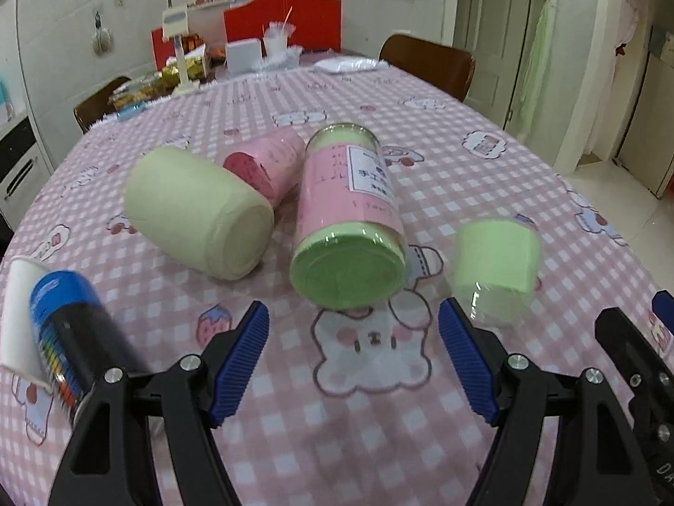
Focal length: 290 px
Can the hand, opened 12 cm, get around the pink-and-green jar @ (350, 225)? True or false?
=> true
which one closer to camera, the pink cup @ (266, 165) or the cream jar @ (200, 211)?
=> the cream jar
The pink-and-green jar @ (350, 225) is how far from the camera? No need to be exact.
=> 14 cm
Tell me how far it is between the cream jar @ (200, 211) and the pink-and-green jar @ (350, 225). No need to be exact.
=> 9 cm
